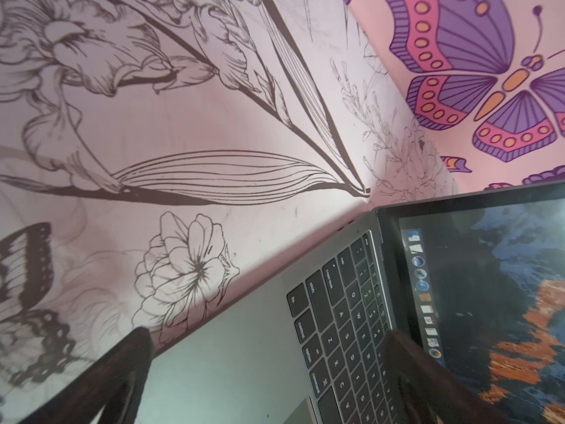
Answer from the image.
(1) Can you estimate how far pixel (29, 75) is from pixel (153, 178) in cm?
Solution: 5.7 cm
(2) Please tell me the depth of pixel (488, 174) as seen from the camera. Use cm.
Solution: 38.5 cm
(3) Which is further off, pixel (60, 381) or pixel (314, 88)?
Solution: pixel (314, 88)
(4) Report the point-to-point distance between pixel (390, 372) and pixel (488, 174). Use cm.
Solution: 41.4 cm
